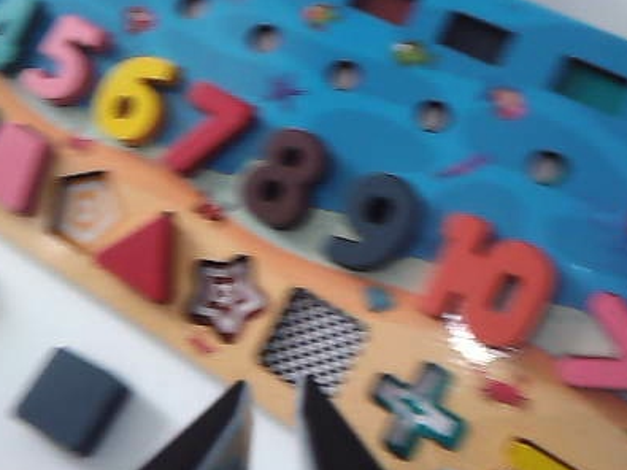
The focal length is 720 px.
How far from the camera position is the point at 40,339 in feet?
1.01

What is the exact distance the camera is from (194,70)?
309 millimetres

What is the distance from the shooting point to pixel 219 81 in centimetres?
30.5

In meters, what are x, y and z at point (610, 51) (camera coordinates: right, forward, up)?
(0.102, 0.253, 0.063)

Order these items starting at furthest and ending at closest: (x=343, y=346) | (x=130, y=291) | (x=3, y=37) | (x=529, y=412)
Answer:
(x=3, y=37)
(x=130, y=291)
(x=343, y=346)
(x=529, y=412)

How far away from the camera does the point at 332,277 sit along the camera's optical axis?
275 mm

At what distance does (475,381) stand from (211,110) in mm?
150

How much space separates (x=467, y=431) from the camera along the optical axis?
24.5 centimetres

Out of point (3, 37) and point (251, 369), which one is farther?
point (3, 37)

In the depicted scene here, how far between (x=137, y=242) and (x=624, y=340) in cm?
18.7

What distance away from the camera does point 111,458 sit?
0.28m

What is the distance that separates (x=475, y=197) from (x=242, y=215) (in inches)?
3.64

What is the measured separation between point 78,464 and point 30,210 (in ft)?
0.37

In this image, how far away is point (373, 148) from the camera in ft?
0.92

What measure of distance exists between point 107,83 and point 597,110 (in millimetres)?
198

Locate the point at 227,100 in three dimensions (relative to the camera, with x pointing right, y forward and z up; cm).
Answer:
(-3.5, 29.6, 5.4)

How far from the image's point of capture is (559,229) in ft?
0.81

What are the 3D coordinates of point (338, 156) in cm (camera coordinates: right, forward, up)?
(1.0, 28.4, 3.1)

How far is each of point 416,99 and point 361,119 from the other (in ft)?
0.07

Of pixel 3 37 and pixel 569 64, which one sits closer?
pixel 569 64

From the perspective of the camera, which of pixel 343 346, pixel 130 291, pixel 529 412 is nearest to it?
pixel 529 412

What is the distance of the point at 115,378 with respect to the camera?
0.28m

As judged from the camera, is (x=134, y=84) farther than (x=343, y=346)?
Yes
